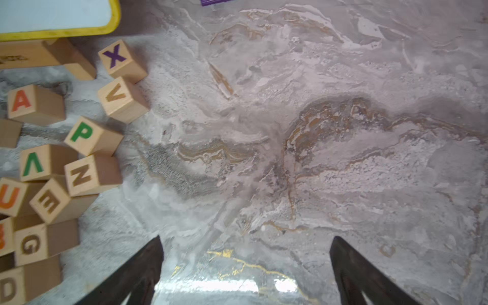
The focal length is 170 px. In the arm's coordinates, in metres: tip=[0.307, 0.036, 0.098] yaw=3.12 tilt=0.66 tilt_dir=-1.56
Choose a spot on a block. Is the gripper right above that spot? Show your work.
Block: pixel (119, 60)
Where the gripper would land: (246, 218)
Gap right in the picture ≈ -0.134 m
Gap up in the picture ≈ 0.149 m
Picture right, in the arm's axes = (cos(yaw), sin(yaw)) = (cos(3.12), sin(3.12)) = (-1.000, 0.022)
Picture up, in the arm's axes = (-sin(yaw), cos(yaw)) = (-0.022, -1.000)
Move = gap right · picture right + gap up · picture up = -0.134 · (-1.000, 0.022) + 0.149 · (-0.022, -1.000) = (0.131, -0.152) m
New position = tip + move = (0.307, 0.036) + (0.131, -0.152) = (0.438, -0.116) m
Distance to move = √(0.131² + (-0.152)²) = 0.201 m
Lined up (within 0.02 m)? 0.201 ≥ 0.02, so no
